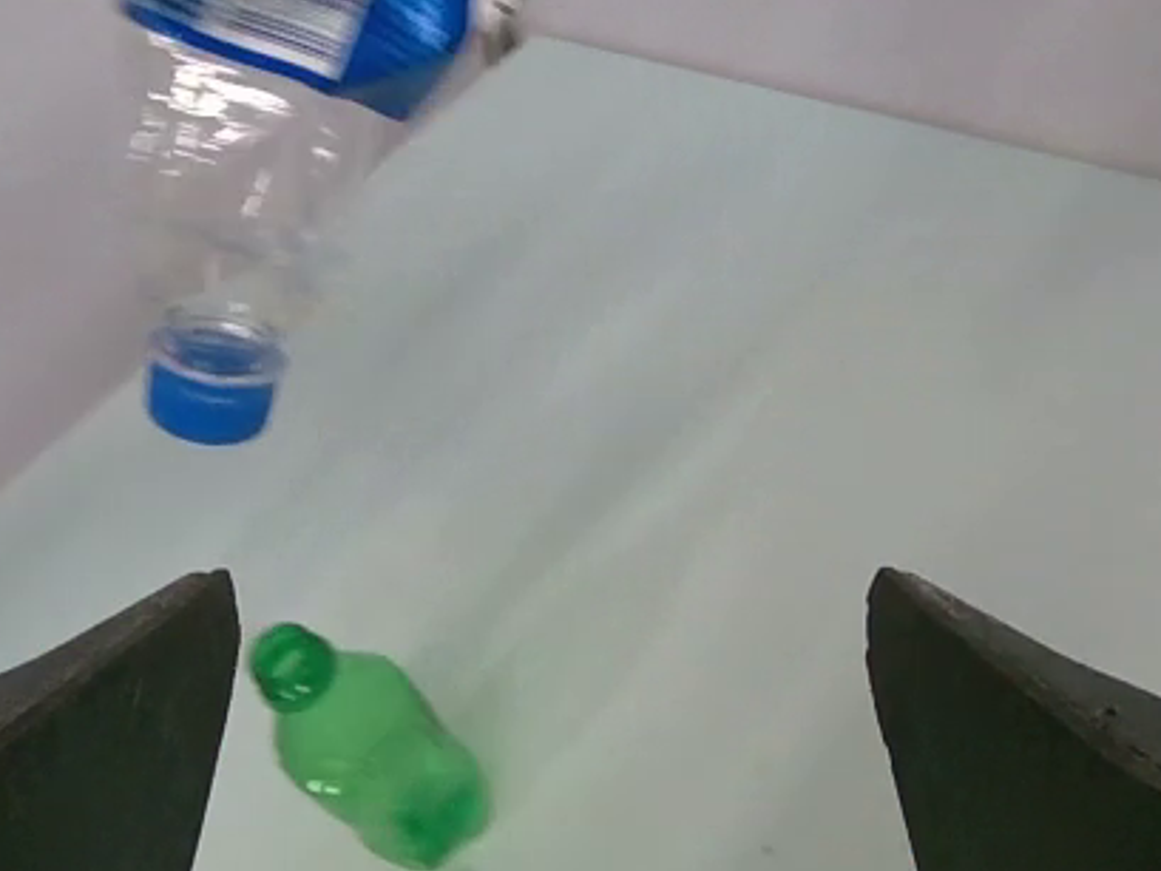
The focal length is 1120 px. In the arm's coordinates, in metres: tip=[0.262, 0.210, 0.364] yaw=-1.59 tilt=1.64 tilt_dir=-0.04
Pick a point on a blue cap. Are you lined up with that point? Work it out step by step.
Blue cap: at (214, 375)
Going straight down, the gripper lands: below the image
Gap right in the image ≈ -0.087 m
Gap up in the image ≈ 0.097 m
Image right, in the arm's axes = (cos(yaw), sin(yaw)) = (cos(-1.59), sin(-1.59)) = (-0.019, -1.000)
Image up, in the arm's axes = (-sin(yaw), cos(yaw)) = (1.000, -0.019)
Move = gap right · image right + gap up · image up = -0.087 · (-0.019, -1.000) + 0.097 · (1.000, -0.019) = (0.099, 0.085) m
Target = tip + move = (0.262, 0.210) + (0.099, 0.085) = (0.361, 0.295) m
Distance to move = √(0.099² + 0.085²) = 0.130 m
Lined up (within 0.02 m)? 0.130 ≥ 0.02, so no
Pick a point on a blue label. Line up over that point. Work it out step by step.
Blue label: at (347, 7)
Going straight down, the gripper lands: below the image
Gap right in the image ≈ -0.027 m
Gap up in the image ≈ 0.109 m
Image right, in the arm's axes = (cos(yaw), sin(yaw)) = (cos(-1.59), sin(-1.59)) = (-0.019, -1.000)
Image up, in the arm's axes = (-sin(yaw), cos(yaw)) = (1.000, -0.019)
Move = gap right · image right + gap up · image up = -0.027 · (-0.019, -1.000) + 0.109 · (1.000, -0.019) = (0.110, 0.025) m
Target = tip + move = (0.262, 0.210) + (0.110, 0.025) = (0.372, 0.235) m
Distance to move = √(0.110² + 0.025²) = 0.113 m
Lined up already (within 0.02 m)? 0.113 ≥ 0.02, so no
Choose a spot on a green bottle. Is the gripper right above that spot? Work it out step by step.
Green bottle: at (359, 739)
Going straight down, the gripper lands: below the image
Gap right in the image ≈ -0.146 m
Gap up in the image ≈ 0.127 m
Image right, in the arm's axes = (cos(yaw), sin(yaw)) = (cos(-1.59), sin(-1.59)) = (-0.019, -1.000)
Image up, in the arm's axes = (-sin(yaw), cos(yaw)) = (1.000, -0.019)
Move = gap right · image right + gap up · image up = -0.146 · (-0.019, -1.000) + 0.127 · (1.000, -0.019) = (0.130, 0.144) m
Target = tip + move = (0.262, 0.210) + (0.130, 0.144) = (0.392, 0.354) m
Distance to move = √(0.130² + 0.144²) = 0.194 m
Lined up (within 0.02 m)? 0.194 ≥ 0.02, so no
